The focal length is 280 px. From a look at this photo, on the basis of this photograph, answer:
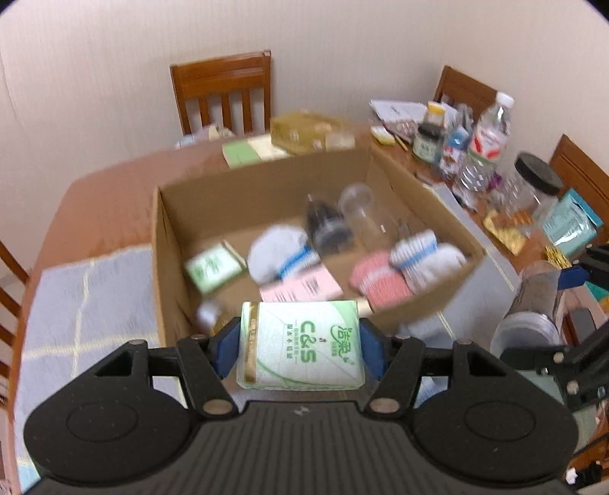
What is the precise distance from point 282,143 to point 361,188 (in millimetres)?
204

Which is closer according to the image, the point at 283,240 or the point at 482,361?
the point at 482,361

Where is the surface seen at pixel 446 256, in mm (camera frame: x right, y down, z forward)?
(137, -1, 247)

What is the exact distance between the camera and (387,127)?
655 mm

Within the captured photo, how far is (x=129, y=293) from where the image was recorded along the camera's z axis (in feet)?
1.031

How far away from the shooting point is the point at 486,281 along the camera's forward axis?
0.343 meters

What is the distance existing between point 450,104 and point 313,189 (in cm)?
124.3

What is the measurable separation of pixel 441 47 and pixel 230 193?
142.3cm

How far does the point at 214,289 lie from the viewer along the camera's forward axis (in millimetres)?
315

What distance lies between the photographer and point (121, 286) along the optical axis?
31.9 centimetres

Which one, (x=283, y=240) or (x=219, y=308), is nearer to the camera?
(x=219, y=308)

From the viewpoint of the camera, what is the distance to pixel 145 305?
305mm

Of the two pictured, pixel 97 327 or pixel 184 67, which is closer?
pixel 97 327

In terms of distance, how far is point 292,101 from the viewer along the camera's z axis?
1.094 metres

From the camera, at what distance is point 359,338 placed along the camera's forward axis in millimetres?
128

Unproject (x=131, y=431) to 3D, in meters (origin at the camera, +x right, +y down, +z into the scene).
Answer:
(-0.037, 0.038, 0.044)
